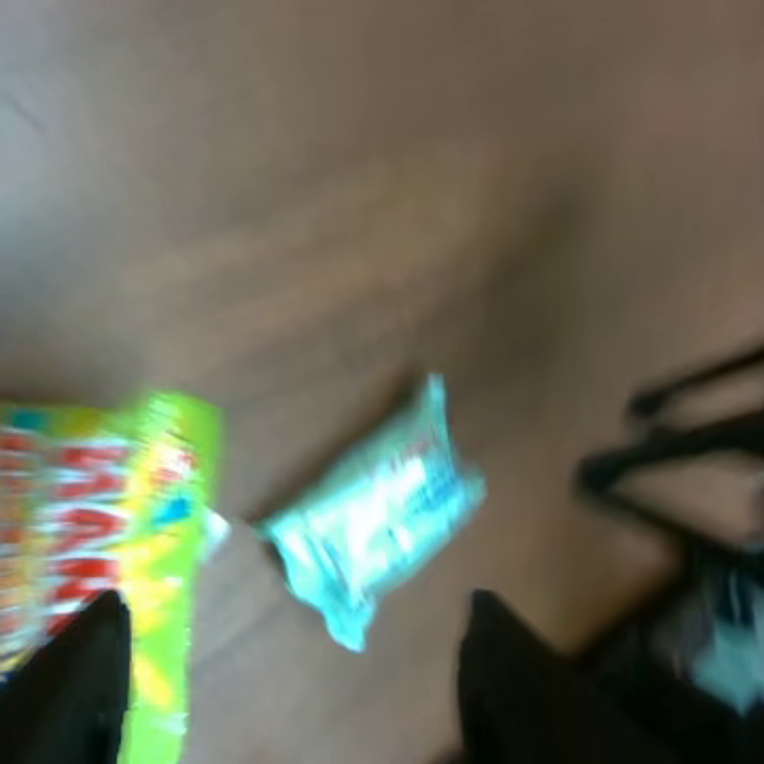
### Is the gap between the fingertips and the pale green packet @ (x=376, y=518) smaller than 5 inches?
No

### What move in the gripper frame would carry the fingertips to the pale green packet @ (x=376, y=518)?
1.7 inches right / 5.3 inches down / 8.0 inches forward

